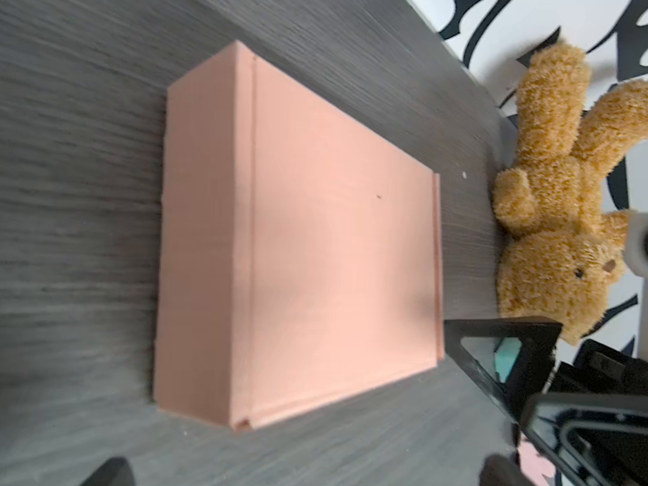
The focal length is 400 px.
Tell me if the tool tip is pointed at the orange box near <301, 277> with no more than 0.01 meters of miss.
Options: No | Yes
No
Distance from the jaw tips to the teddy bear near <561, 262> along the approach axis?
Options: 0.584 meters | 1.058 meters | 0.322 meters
0.322 meters
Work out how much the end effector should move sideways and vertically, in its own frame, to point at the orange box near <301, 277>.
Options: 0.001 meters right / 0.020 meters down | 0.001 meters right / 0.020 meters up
0.001 meters right / 0.020 meters up
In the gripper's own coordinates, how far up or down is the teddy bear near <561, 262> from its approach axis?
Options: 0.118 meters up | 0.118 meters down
0.118 meters down
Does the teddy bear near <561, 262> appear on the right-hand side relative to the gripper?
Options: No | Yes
Yes
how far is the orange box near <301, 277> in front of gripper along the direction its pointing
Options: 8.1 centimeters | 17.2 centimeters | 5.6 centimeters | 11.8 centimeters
5.6 centimeters
